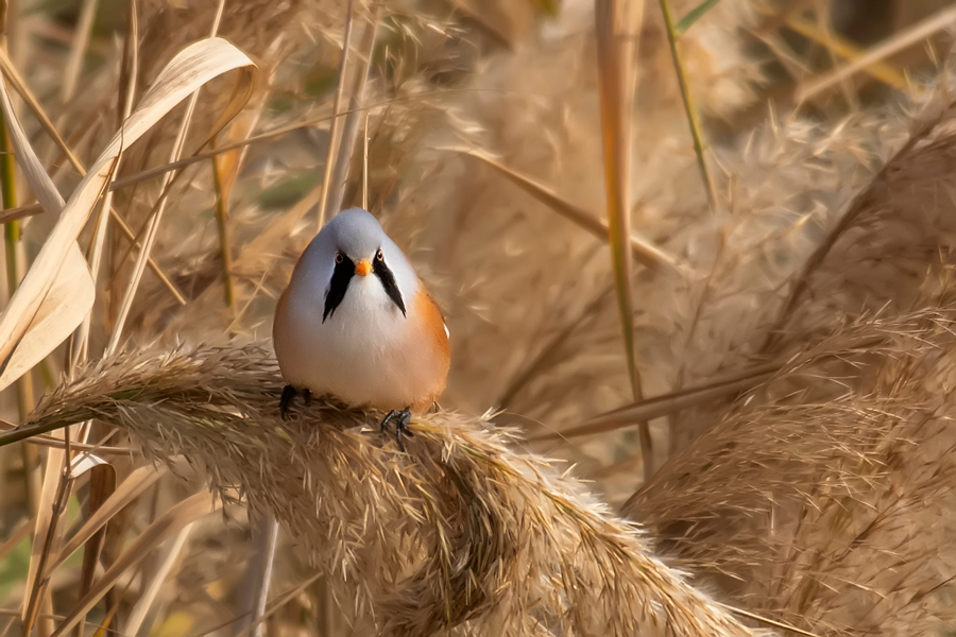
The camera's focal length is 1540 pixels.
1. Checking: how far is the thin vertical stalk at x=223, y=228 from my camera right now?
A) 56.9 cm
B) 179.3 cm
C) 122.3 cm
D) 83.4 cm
A
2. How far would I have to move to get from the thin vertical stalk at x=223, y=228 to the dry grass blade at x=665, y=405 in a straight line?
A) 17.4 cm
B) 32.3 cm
A
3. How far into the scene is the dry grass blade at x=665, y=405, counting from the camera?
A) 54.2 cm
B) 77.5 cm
A
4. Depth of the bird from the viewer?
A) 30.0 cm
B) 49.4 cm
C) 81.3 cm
B
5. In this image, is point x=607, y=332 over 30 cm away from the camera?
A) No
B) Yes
B
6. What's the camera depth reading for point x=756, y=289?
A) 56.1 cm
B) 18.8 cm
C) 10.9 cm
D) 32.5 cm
A
